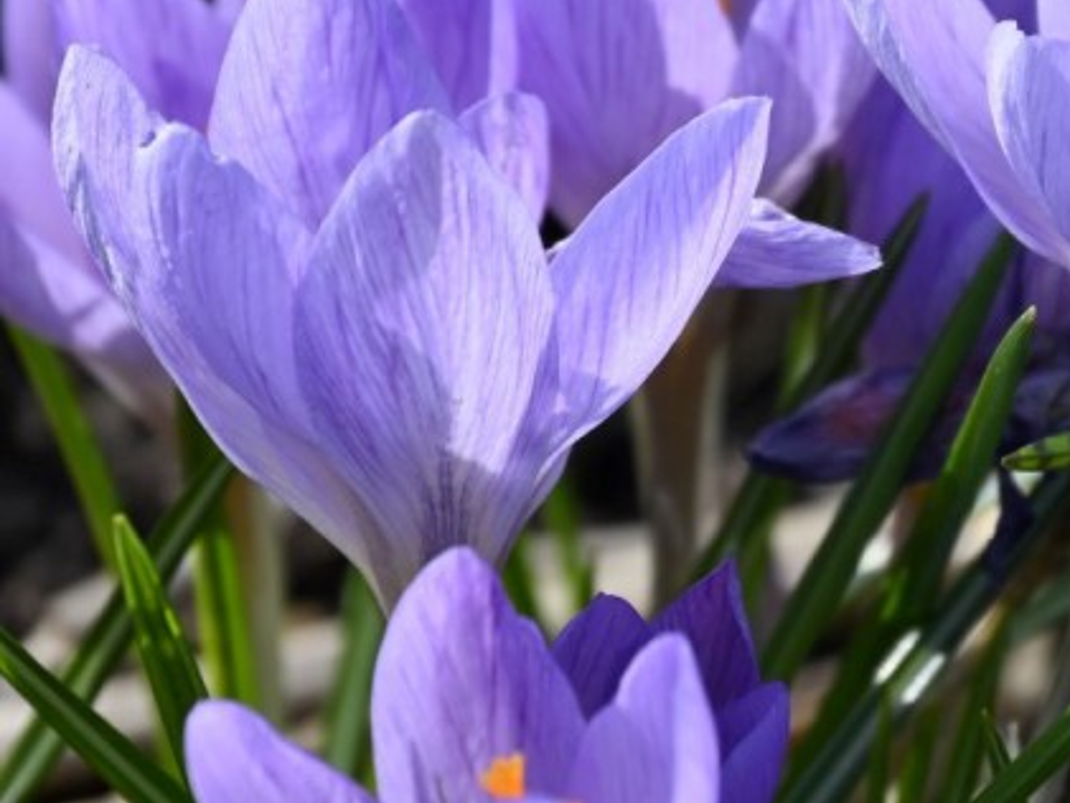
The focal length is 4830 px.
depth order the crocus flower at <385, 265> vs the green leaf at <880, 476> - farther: The green leaf.
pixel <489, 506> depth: 35.5 centimeters.
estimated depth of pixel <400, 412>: 34.6 centimeters.
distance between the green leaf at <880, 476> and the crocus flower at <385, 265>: 6.4 centimeters.
